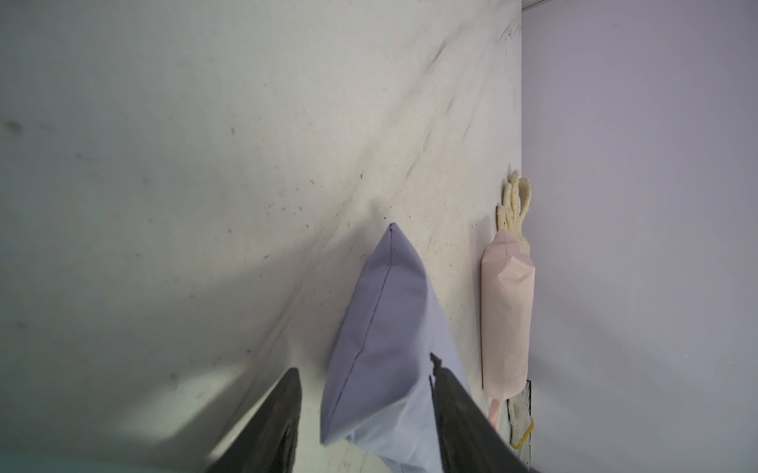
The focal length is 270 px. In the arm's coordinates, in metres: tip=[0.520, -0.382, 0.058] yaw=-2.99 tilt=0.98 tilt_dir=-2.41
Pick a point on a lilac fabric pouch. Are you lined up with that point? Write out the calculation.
Lilac fabric pouch: at (377, 409)
Spot straight below the gripper: (351, 373)
Error right in the image ≈ 0.001 m
Error up in the image ≈ -0.009 m
Image right, in the arm's axes = (cos(yaw), sin(yaw)) = (cos(-2.99), sin(-2.99)) = (-0.989, -0.151)
Image up, in the arm's axes = (-sin(yaw), cos(yaw)) = (0.151, -0.989)
Move = error right × image right + error up × image up = 0.001 × (-0.989, -0.151) + (-0.009) × (0.151, -0.989) = (-0.002, 0.009) m
Target = tip + move = (0.520, -0.382) + (-0.002, 0.009) = (0.518, -0.373) m
Distance to move = √((-0.002)² + 0.009²) = 0.009 m
Lined up (within 0.02 m)? 0.009 < 0.02, so yes
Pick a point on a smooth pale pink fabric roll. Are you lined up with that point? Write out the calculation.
Smooth pale pink fabric roll: at (506, 263)
Spot straight below the gripper: (351, 373)
Error right in the image ≈ 0.200 m
Error up in the image ≈ 0.025 m
Image right, in the arm's axes = (cos(yaw), sin(yaw)) = (cos(-2.99), sin(-2.99)) = (-0.989, -0.151)
Image up, in the arm's axes = (-sin(yaw), cos(yaw)) = (0.151, -0.989)
Move = error right × image right + error up × image up = 0.200 × (-0.989, -0.151) + 0.025 × (0.151, -0.989) = (-0.194, -0.055) m
Target = tip + move = (0.520, -0.382) + (-0.194, -0.055) = (0.326, -0.437) m
Distance to move = √((-0.194)² + (-0.055)²) = 0.202 m
Lined up (within 0.02 m)? 0.202 ≥ 0.02, so no
